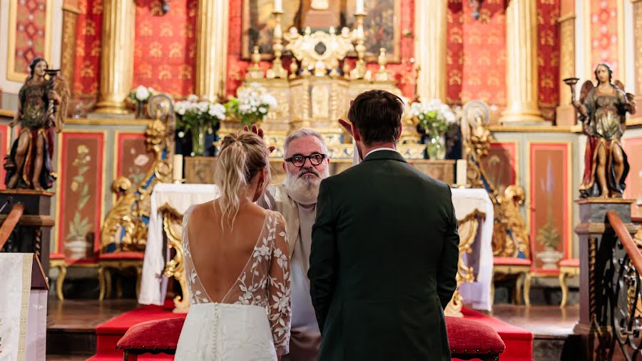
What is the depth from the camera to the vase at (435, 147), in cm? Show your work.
Edges: (435, 135), (435, 160)
Real size across the view ~ 25.8 cm
Size in the image = 160 - 135 = 25 px
Focal length ~ 740 px
Distance from the camera = focal length * real size / size in the image = 740 * 25.8 / 25 = 763.7 cm
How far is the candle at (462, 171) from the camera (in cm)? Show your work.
Edges: (461, 159), (461, 187)
Real size across the view ~ 27.3 cm
Size in the image = 187 - 159 = 28 px
Distance from the camera = focal length * real size / size in the image = 740 * 27.3 / 28 = 721.5 cm
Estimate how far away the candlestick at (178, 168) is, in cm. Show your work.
Edges: (177, 154), (177, 182)
Real size across the view ~ 26.9 cm
Size in the image = 182 - 154 = 28 px
Distance from the camera = focal length * real size / size in the image = 740 * 26.9 / 28 = 710.9 cm
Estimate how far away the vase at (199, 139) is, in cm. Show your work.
Edges: (199, 126), (199, 155)
Real size across the view ~ 30.2 cm
Size in the image = 155 - 126 = 29 px
Distance from the camera = focal length * real size / size in the image = 740 * 30.2 / 29 = 770.6 cm
